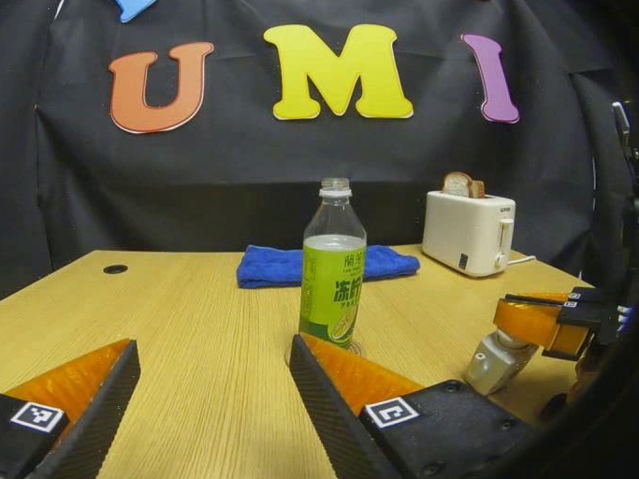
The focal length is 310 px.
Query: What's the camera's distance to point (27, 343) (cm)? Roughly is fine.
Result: 20 cm
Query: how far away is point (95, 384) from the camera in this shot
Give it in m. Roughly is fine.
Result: 0.08 m
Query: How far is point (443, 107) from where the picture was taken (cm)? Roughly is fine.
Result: 68 cm
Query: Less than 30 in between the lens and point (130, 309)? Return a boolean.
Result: true
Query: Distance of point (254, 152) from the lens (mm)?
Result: 630 mm
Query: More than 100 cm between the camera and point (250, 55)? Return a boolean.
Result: false
